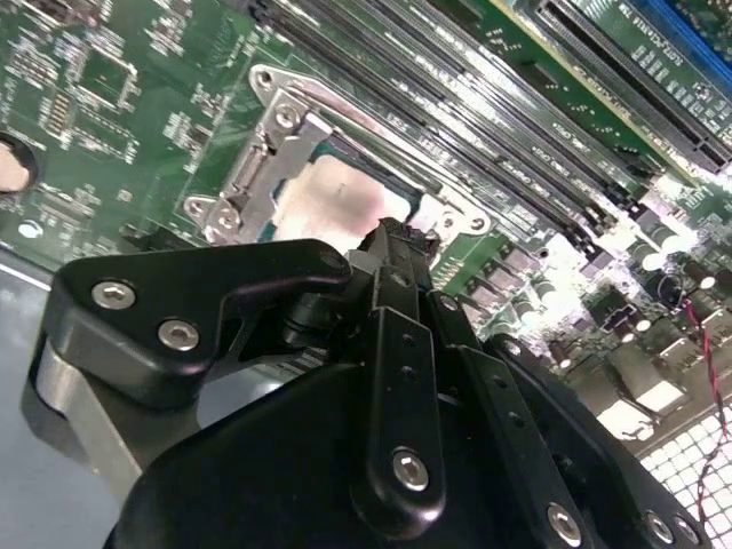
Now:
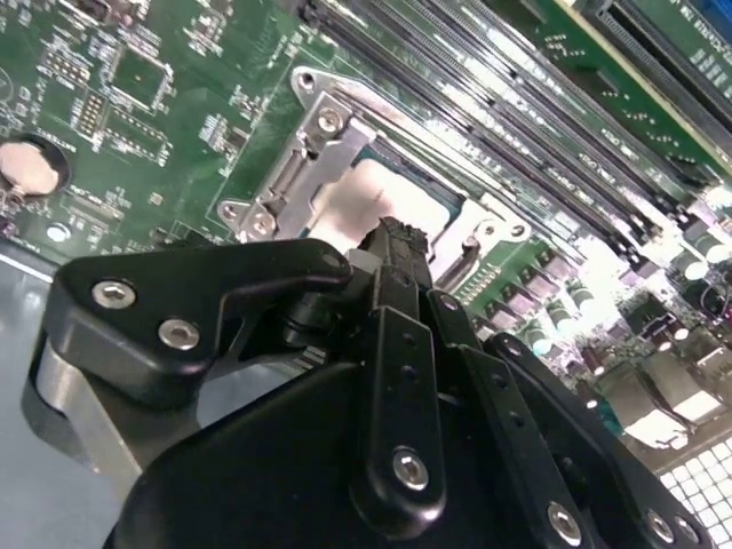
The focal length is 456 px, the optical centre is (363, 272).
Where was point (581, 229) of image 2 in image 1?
[539, 221]
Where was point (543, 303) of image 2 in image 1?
[508, 296]
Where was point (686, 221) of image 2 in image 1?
[637, 211]
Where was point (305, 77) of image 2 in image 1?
[264, 75]
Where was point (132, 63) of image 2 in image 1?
[97, 63]
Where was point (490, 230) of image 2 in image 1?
[449, 223]
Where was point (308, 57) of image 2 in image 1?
[265, 56]
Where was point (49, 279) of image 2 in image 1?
[22, 276]
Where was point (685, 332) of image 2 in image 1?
[647, 323]
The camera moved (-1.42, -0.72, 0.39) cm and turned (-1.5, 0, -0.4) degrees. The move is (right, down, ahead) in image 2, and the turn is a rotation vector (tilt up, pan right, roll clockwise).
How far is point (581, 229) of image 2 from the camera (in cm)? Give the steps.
In image 1: (539, 221)
Lens distortion: small
Without the rotation = (539, 221) rotated by (1.5, 0, 0.4) degrees = (540, 210)
Shift in x = 540 − 581 = -41 px
Pixels from centre = 540 − 363 = 177 px
Depth = (focal length × move right − pixels from centre × move ahead) / shift = (456 × (-1.42) − 177 × 0.39) / (-41) = (-647.52 − 69.03) / (-41) = -716.55 / (-41) = 17.5 cm
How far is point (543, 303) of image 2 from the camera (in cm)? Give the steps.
In image 1: (508, 296)
Lens distortion: small
Without the rotation = (508, 296) rotated by (1.5, 0, 0.4) degrees = (508, 285)
Shift in x = 508 − 543 = -35 px
Pixels from centre = 508 − 363 = 145 px
Depth = (focal length × move right − pixels from centre × move ahead) / shift = (456 × (-1.42) − 145 × 0.39) / (-35) = (-647.52 − 56.55) / (-35) = -704.07 / (-35) = 20.1 cm
